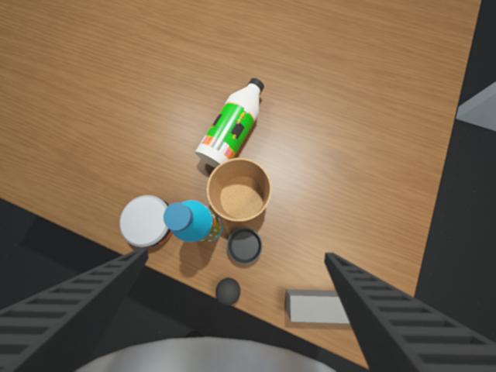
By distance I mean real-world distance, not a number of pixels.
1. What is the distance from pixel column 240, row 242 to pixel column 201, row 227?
~13 cm
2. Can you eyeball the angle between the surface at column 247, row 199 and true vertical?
~90 degrees
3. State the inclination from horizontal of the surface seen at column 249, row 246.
~0 degrees
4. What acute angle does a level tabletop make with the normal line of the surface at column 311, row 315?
~90 degrees
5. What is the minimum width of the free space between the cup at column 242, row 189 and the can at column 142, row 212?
~8 cm
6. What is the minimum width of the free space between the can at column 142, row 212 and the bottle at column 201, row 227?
~3 cm
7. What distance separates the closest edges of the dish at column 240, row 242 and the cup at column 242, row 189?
~1 cm
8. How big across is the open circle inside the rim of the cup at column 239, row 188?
~9 cm
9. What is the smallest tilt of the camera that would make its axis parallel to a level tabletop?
~76 degrees
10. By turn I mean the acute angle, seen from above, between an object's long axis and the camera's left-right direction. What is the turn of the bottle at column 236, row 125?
~62 degrees
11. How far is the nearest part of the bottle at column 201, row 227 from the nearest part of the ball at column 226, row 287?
~6 cm
